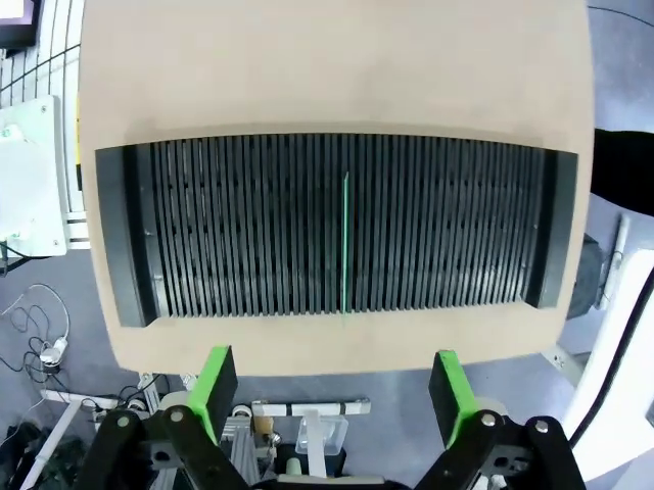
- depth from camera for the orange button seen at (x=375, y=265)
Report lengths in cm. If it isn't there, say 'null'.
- null
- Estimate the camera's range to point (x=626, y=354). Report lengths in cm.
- 49.2 centimeters
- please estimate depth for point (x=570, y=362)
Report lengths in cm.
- 63.1 centimeters
